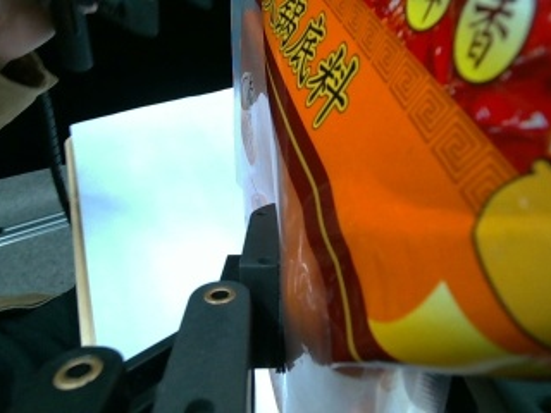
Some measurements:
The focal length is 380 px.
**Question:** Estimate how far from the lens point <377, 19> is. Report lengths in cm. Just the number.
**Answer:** 6.2

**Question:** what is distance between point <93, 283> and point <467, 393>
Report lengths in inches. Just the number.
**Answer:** 14.1

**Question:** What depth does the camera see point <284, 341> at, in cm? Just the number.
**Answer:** 9.3

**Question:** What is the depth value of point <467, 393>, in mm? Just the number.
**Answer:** 64

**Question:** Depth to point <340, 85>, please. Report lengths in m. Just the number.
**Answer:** 0.069

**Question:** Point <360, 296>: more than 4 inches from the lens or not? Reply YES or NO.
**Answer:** NO

